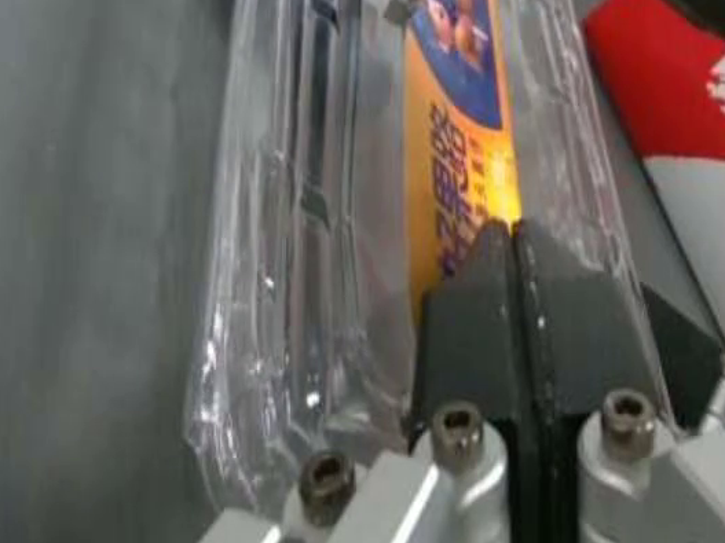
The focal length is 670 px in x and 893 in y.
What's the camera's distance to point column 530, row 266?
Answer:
I'd estimate 12.7 centimetres.
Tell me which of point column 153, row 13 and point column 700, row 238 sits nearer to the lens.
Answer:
Point column 153, row 13 is closer to the camera.
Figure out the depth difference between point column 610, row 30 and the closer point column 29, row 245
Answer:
22.8 centimetres farther.
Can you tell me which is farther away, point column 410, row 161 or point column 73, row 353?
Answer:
The farther one is point column 410, row 161.
